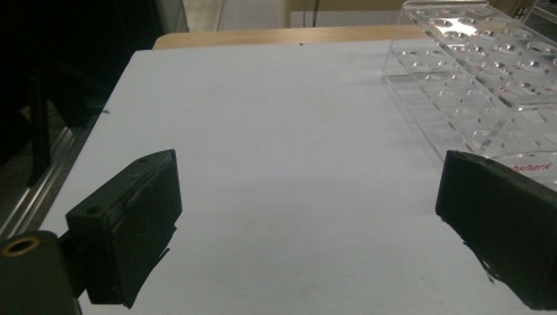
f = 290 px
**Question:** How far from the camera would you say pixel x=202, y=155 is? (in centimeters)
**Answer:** About 21.8cm

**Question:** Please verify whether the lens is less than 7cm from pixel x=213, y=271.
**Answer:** No

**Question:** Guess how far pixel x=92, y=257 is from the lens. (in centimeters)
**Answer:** About 6.2cm

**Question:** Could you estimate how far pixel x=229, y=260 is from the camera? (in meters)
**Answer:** About 0.159m

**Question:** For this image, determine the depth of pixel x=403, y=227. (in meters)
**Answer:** About 0.176m

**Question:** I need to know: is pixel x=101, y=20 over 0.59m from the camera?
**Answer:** Yes

